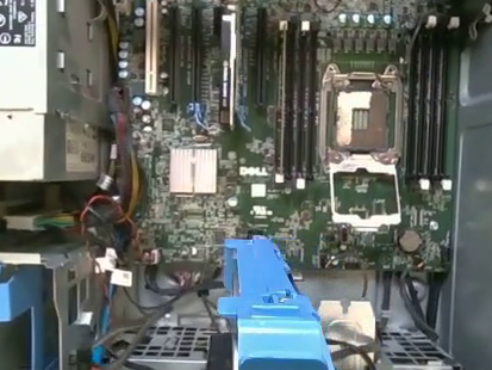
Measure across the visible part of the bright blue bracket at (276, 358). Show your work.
True size: about 2.0 cm
Edges: (238, 364), (328, 350)
Size in the image = sqrt((328 - 238)^2 + (364 - 350)^2) = 91 px
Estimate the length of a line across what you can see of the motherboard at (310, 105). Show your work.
True size: about 30.7 cm
Edges: (131, 101), (454, 109)
Size in the image = sqrt((454 - 131)^2 + (109 - 101)^2) = 323 px
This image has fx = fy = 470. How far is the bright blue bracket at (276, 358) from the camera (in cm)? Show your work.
Depth = focal length * true size / size in the image = 470 * 2.0 / 91 = 10.3 cm
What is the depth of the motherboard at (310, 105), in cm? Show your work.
Depth = focal length * true size / size in the image = 470 * 30.7 / 323 = 44.7 cm
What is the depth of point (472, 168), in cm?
42.5
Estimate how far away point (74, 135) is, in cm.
36.5
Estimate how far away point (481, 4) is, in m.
0.409
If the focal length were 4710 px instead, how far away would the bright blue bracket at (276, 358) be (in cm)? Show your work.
Depth = focal length * true size / size in the image = 4710 * 2.0 / 91 = 103.5 cm
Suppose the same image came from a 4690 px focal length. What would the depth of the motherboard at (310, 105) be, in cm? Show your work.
Depth = focal length * true size / size in the image = 4690 * 30.7 / 323 = 445.8 cm
